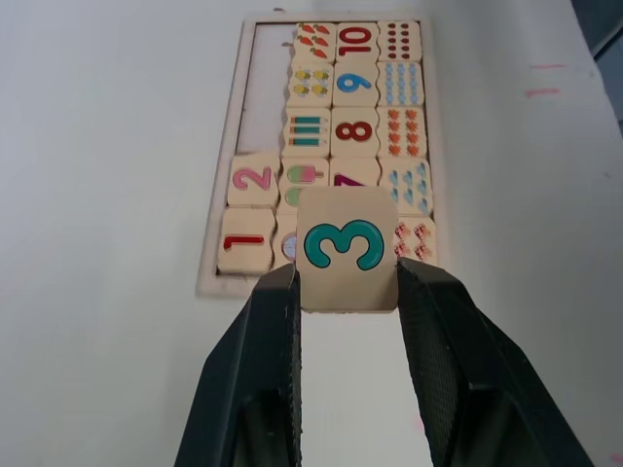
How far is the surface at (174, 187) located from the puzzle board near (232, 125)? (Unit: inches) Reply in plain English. Taking depth into account, the surface at (174, 187) and the puzzle board near (232, 125) are 2.0 in apart.
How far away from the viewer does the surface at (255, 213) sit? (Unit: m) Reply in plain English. In camera coordinates, the surface at (255, 213) has a depth of 0.208 m.
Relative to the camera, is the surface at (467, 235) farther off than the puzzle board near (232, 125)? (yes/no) no
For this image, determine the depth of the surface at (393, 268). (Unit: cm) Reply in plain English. From the lens, the surface at (393, 268) is about 9.8 cm away.
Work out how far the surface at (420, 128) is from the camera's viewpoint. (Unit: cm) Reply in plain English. Seen from the camera, the surface at (420, 128) lies at a depth of 22.4 cm.
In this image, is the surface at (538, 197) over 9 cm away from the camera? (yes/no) yes
